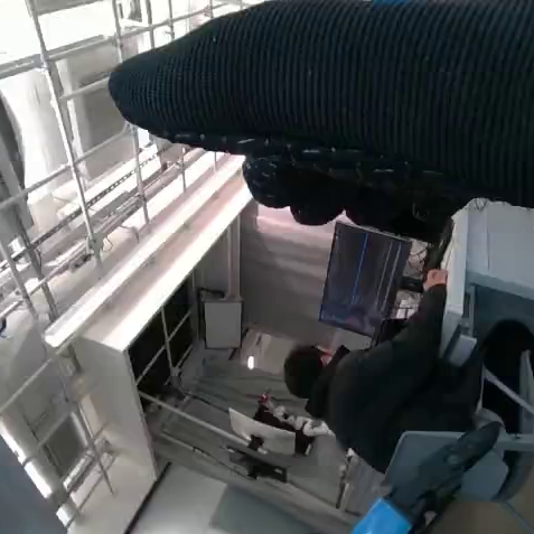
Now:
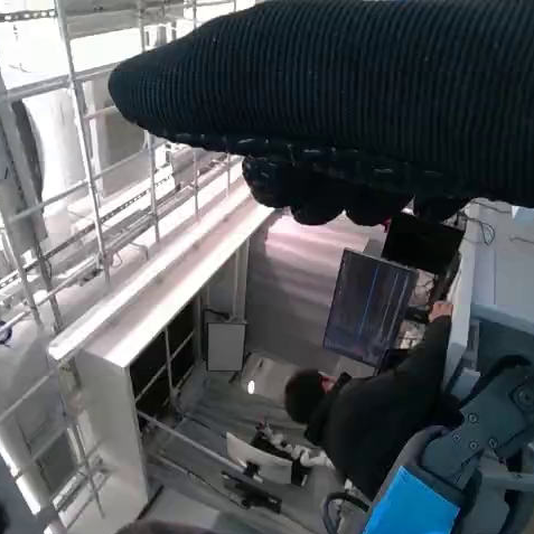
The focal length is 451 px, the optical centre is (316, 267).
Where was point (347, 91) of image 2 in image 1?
moved
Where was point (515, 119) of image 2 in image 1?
on the gripper
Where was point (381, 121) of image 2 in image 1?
on the gripper
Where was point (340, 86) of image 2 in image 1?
moved
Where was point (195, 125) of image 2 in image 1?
on the gripper
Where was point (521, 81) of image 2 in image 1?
on the gripper
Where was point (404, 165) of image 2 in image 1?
on the gripper
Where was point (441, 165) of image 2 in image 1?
on the gripper
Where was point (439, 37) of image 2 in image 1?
on the gripper
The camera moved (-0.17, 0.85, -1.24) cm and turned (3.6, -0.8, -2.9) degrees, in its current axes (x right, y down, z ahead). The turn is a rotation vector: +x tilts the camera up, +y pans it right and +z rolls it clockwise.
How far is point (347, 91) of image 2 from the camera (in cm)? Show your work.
Same point in image 1: it moved, so can't triangulate
Estimated depth ≈ 6.7 cm
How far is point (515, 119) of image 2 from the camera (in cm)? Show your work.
Same point in image 1: it moves with the camera, so can't triangulate
Estimated depth ≈ 6.1 cm
